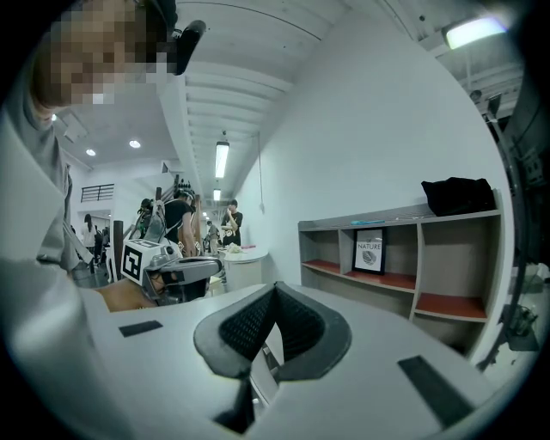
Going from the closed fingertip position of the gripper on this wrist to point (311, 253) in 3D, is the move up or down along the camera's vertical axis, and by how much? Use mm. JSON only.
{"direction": "down", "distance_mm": 184}

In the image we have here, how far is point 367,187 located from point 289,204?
69.1cm

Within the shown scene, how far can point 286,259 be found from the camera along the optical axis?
1.201m

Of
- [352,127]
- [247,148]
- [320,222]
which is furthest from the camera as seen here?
[247,148]

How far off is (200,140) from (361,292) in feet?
8.988

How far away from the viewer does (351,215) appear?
58.9 cm

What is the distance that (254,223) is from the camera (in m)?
2.108

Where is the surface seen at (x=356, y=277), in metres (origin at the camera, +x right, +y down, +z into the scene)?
(0.329, 0.237, 0.460)

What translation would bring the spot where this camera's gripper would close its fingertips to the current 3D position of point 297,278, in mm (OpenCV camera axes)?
(190, 450, 931)

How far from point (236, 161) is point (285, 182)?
201.5 cm

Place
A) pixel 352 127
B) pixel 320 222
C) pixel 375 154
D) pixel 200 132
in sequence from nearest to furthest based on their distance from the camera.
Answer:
pixel 375 154, pixel 352 127, pixel 320 222, pixel 200 132

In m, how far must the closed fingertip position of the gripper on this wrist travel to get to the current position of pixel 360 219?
0.591

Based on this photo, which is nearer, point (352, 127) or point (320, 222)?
point (352, 127)

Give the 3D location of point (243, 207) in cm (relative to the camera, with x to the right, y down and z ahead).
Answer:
(-70.8, -26.2, 277.4)

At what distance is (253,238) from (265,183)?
986 millimetres

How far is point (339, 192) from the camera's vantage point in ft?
2.132

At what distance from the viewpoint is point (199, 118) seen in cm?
137.3

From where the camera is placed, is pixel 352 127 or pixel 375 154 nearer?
pixel 375 154

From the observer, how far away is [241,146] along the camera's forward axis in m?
2.187

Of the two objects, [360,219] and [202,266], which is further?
[360,219]

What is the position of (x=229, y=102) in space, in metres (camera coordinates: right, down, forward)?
(-0.589, -1.462, 1.245)

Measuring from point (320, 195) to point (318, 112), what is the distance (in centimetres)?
58.8

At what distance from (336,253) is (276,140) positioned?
1.273 metres

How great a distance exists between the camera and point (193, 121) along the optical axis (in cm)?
140.2

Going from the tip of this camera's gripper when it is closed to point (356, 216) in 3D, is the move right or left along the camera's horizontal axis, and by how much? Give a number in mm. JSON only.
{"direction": "right", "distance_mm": 387}

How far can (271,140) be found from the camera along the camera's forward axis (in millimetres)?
1417

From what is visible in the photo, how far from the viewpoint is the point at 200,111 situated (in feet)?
4.158
